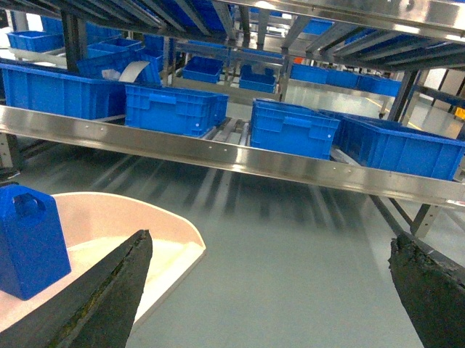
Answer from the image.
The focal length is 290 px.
what's the side-to-side gap from the fingers to the cream dustpan-shaped tray
A) left by 6.6 inches
B) right by 6.6 inches
Answer: A
how much further does the gripper need to advance to be level with the cream dustpan-shaped tray
A) 4.5 inches
B) 6.9 inches
Answer: B
